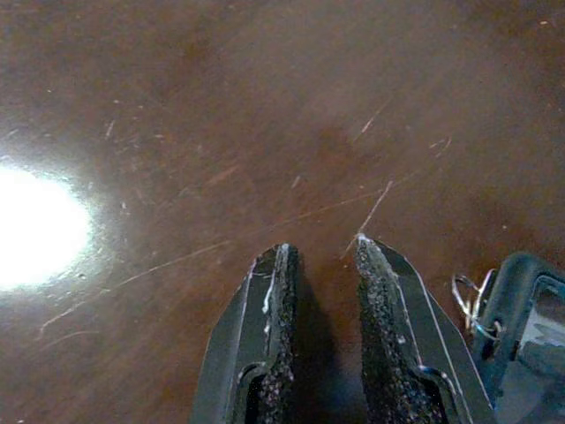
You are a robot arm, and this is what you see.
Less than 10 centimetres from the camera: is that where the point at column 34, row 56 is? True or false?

false

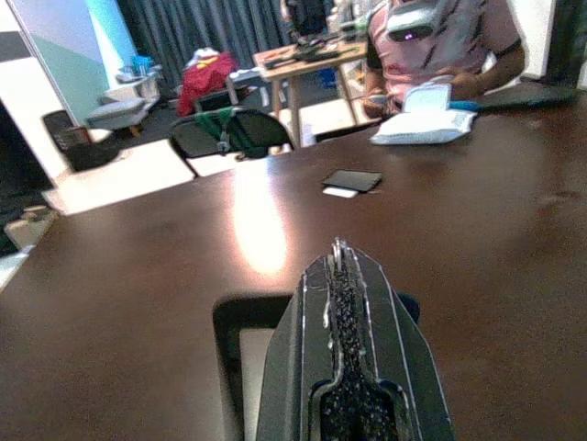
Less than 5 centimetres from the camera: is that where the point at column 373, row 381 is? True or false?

false

